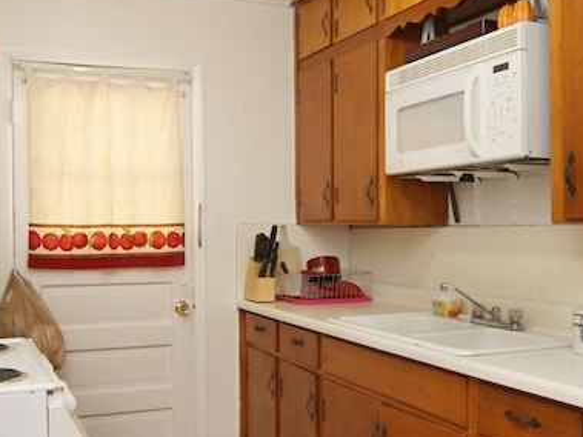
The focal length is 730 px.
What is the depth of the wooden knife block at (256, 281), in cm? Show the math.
Opposite edges: (257, 262), (257, 302)
Physical size: about 19.9 cm
Size in the image = 302 - 262 = 40 px
Depth = focal length * physical size / size in the image = 730 * 19.9 / 40 = 363.2 cm
